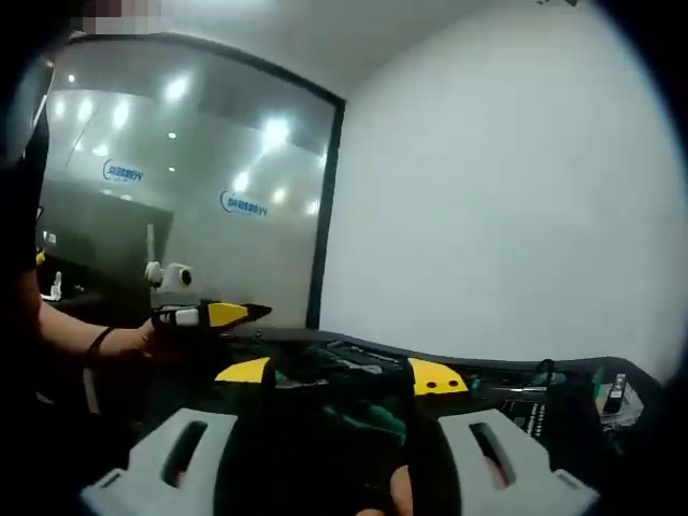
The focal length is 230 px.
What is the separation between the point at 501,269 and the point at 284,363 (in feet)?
1.881

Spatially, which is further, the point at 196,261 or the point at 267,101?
the point at 267,101

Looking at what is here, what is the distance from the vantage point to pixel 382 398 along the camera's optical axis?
22.0cm

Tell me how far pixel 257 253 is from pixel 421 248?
718 millimetres

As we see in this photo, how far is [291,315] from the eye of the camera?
1.086m

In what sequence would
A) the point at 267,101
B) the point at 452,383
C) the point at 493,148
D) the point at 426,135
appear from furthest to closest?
1. the point at 267,101
2. the point at 426,135
3. the point at 493,148
4. the point at 452,383

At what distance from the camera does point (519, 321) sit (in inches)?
17.10

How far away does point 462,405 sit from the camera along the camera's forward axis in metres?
0.061

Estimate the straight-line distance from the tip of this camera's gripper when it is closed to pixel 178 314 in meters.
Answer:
0.240

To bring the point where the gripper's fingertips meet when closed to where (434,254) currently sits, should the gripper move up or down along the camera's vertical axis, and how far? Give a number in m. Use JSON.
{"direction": "up", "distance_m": 0.062}

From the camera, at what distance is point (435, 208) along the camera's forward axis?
28.26 inches

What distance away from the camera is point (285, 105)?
3.725ft

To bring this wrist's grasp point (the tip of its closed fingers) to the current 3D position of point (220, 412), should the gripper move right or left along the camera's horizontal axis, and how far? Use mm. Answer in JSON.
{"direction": "left", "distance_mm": 54}

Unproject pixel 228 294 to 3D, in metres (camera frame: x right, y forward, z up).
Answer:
(-0.508, 0.913, -0.169)

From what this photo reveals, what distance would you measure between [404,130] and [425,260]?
2.009ft

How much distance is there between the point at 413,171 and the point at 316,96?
1.012 meters

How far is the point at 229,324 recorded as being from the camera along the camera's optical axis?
0.788ft

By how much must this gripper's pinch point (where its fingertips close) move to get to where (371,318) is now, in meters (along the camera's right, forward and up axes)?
(0.100, 0.724, -0.187)

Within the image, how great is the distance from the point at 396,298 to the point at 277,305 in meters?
0.577

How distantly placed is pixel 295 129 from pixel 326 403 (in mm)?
1346

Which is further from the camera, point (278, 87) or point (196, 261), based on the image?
point (278, 87)

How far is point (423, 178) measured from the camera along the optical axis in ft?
2.564

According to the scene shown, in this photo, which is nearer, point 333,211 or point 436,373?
point 436,373

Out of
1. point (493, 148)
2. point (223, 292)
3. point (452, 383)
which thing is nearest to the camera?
point (452, 383)

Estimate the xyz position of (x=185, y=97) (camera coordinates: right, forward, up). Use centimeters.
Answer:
(-84.0, 76.4, 85.0)

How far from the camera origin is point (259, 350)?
1.192 ft

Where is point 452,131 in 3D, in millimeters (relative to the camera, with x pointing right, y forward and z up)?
(415, 695, 472)
